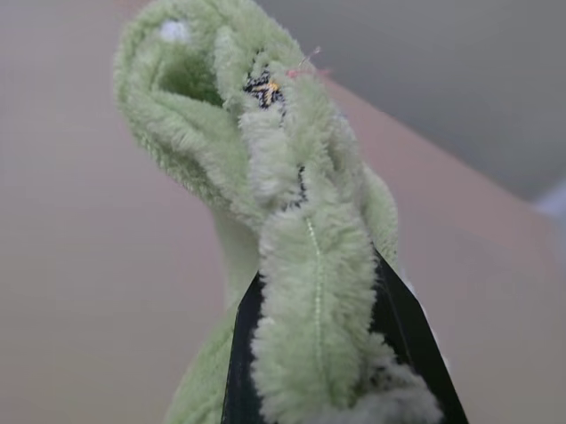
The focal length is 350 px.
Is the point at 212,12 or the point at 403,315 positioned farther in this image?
the point at 212,12

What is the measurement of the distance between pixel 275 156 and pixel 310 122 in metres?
0.011

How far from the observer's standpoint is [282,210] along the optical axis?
0.066m

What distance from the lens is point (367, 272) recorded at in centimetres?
6.3

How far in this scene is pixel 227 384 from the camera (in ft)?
0.198

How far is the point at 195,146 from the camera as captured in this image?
82 mm

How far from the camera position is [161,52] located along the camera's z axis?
0.087 m

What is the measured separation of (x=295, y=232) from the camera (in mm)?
63

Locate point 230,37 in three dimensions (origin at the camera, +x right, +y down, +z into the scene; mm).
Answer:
(-13, -42, 85)

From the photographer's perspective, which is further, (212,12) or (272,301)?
(212,12)

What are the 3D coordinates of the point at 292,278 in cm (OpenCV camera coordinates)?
(0.2, 1.2, 6.2)

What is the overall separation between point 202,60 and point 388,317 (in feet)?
0.241

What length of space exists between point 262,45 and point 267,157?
34 millimetres

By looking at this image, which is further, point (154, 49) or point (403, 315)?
point (154, 49)

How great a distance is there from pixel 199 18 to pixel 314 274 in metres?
0.070

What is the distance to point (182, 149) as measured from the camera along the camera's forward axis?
83 millimetres

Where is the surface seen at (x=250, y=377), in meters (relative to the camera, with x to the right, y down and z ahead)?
(-0.005, 0.028, 0.059)

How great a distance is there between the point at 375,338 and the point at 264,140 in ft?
0.141

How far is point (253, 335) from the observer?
6.1 centimetres

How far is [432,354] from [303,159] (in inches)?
1.67

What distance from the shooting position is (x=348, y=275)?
0.062m
